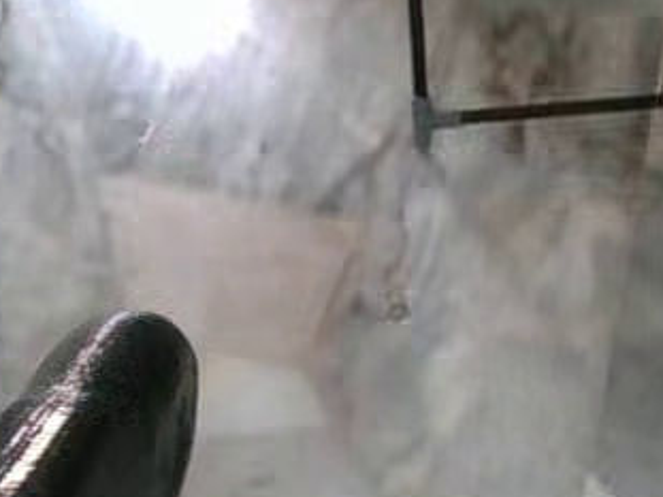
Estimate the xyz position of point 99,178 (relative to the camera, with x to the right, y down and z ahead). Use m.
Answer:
(-0.273, -0.080, 1.070)

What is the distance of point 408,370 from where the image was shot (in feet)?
2.828

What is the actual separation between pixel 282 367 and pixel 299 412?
5.5 cm

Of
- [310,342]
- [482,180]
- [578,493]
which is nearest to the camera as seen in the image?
[578,493]

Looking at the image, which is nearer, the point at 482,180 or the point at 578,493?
the point at 578,493

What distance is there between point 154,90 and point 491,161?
0.449 metres

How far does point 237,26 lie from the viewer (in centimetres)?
123.8

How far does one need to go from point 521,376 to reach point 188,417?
0.778m

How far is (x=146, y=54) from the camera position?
1.216 m

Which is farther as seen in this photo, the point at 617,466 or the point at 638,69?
the point at 638,69

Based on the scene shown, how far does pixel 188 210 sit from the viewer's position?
3.361 ft

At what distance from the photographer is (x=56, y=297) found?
962 mm

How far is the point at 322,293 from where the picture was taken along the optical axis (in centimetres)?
93.1

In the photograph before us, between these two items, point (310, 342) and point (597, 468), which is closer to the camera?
point (597, 468)

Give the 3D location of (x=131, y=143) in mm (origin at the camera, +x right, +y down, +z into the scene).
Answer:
(-242, -125, 1104)

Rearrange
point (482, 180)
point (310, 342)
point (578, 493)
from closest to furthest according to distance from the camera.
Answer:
point (578, 493), point (310, 342), point (482, 180)

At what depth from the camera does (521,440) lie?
2.628 ft

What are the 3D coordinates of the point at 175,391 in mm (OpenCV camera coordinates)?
(-16, 16, 93)

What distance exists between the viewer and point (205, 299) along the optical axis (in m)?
0.941

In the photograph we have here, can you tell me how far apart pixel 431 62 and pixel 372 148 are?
180mm

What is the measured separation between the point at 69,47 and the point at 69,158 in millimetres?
219

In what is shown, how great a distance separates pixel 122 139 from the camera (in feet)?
3.643

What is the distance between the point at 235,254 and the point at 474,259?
0.264 meters
